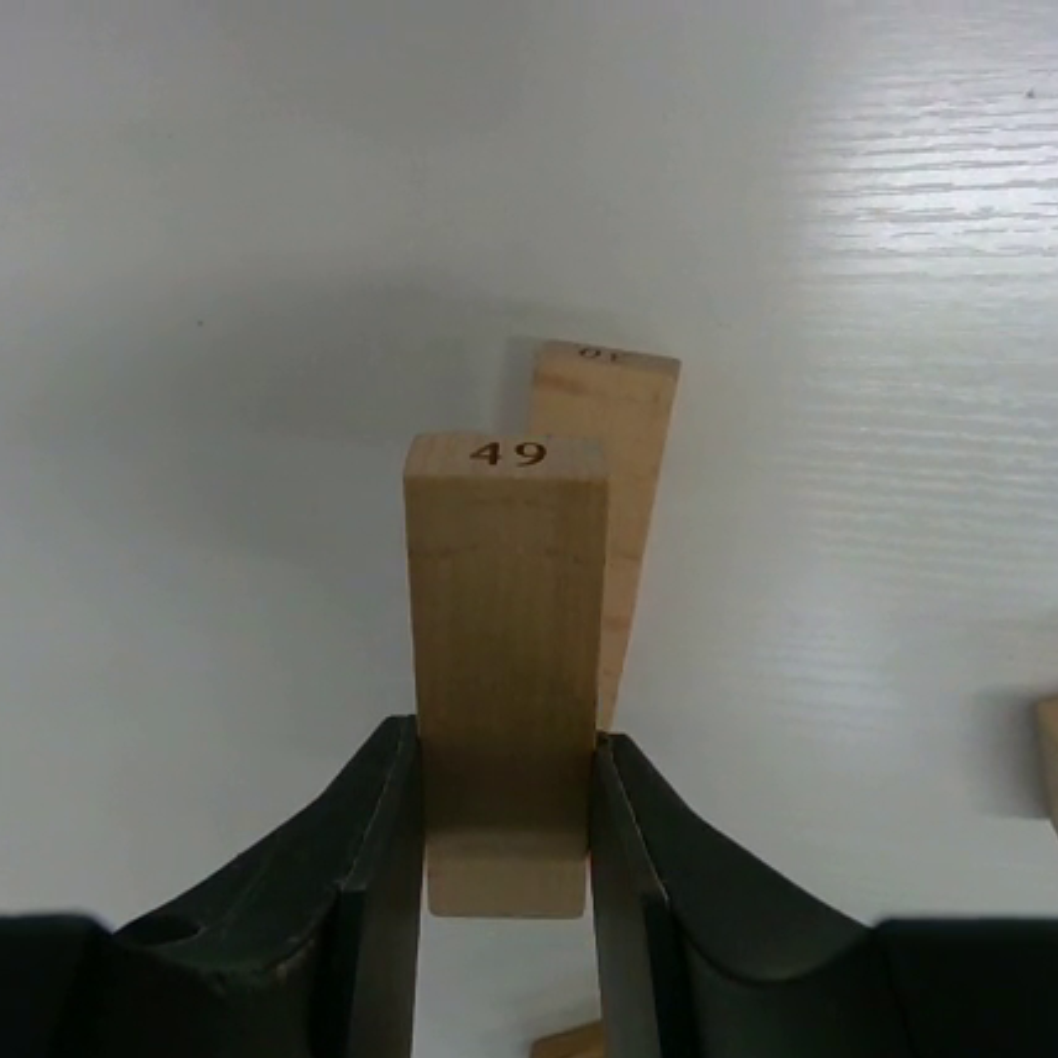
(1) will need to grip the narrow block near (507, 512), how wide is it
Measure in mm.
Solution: For the narrow block near (507, 512), the width is 24 millimetres.
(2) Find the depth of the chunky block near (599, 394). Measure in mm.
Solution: The camera is separated from the chunky block near (599, 394) by 169 millimetres.
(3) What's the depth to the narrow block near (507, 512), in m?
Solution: Along the camera's viewing axis, the narrow block near (507, 512) is 0.116 metres out.
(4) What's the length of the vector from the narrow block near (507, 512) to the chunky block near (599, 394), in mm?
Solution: The actual distance between the narrow block near (507, 512) and the chunky block near (599, 394) is close to 60 millimetres.
